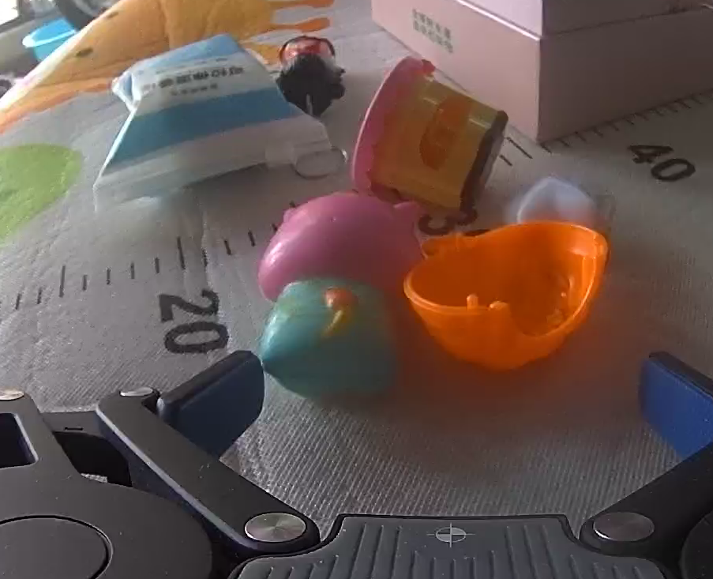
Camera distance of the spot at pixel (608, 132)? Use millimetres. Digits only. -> 249
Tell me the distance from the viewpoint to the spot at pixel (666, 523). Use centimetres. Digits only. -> 5.9
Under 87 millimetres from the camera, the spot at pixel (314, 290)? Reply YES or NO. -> NO
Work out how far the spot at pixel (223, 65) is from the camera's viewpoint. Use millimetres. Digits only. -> 250
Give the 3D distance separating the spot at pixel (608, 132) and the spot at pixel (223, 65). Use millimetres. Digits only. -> 182
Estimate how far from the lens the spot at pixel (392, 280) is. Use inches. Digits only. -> 6.8
